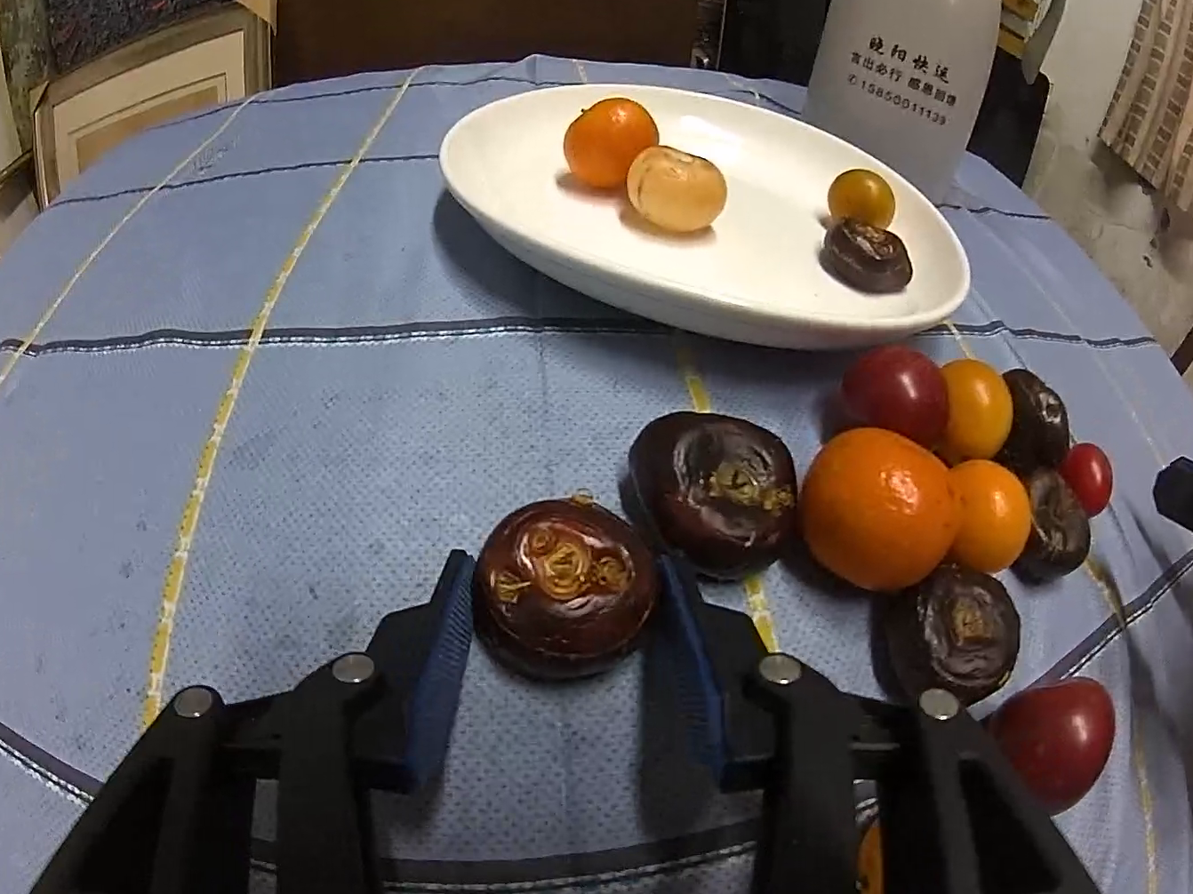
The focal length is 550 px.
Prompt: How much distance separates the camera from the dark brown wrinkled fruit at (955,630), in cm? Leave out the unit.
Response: 10.4

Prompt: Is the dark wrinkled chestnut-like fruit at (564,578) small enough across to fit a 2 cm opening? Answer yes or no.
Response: No

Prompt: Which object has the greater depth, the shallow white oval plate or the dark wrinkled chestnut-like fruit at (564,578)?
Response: shallow white oval plate

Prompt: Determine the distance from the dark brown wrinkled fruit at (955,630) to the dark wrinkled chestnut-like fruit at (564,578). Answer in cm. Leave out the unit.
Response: 10.0

